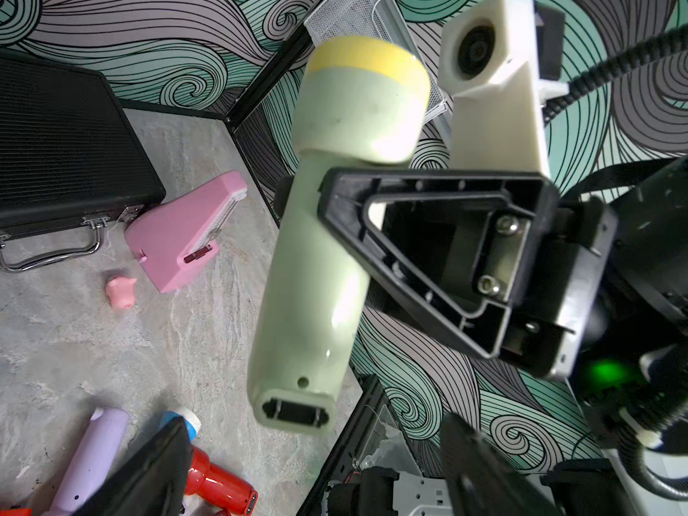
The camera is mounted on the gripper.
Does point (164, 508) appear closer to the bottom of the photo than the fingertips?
Yes.
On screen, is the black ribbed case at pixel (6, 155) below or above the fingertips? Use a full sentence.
In the image, the black ribbed case at pixel (6, 155) is above the fingertips.
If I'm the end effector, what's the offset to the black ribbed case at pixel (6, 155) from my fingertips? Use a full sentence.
To touch the black ribbed case at pixel (6, 155), the robot must shift its gripper 338 mm to the left, 28 mm up and 279 mm forward.
